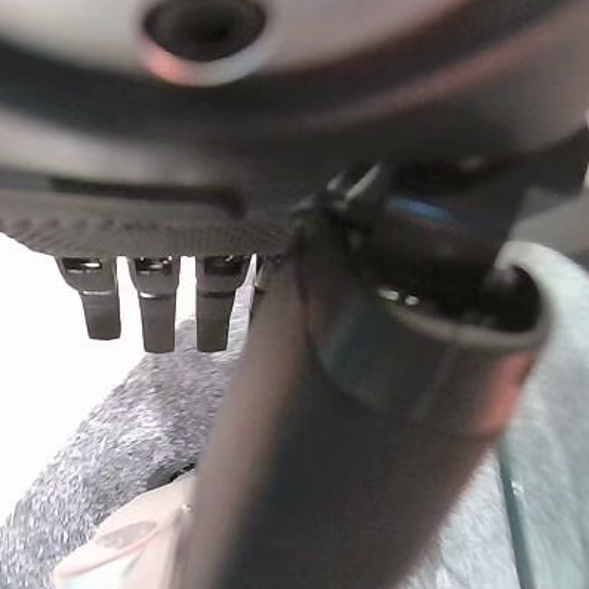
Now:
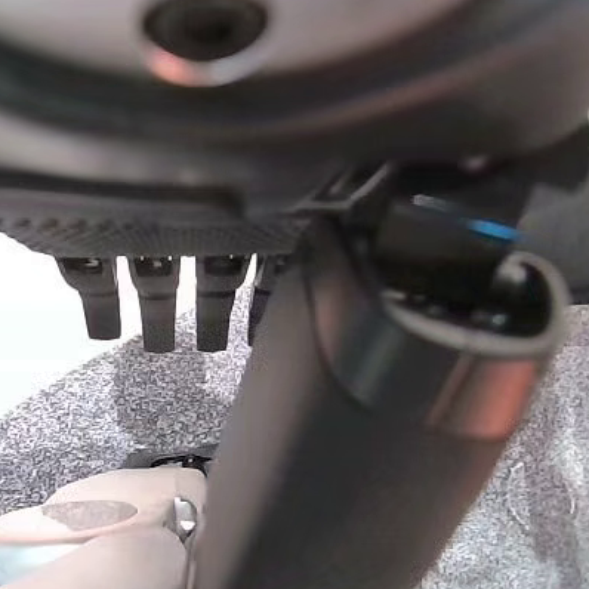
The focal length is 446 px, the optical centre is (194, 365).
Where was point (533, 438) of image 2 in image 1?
hidden
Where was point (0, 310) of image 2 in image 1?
out of view
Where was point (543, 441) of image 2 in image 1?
hidden
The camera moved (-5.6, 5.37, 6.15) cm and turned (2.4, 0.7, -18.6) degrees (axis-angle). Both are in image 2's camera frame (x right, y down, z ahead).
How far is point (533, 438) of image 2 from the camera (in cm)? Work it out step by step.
In image 1: hidden, so can't triangulate
Depth: about 52.6 cm
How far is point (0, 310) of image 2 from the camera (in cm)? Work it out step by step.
In image 1: out of view, so can't triangulate
Depth: about 50.2 cm
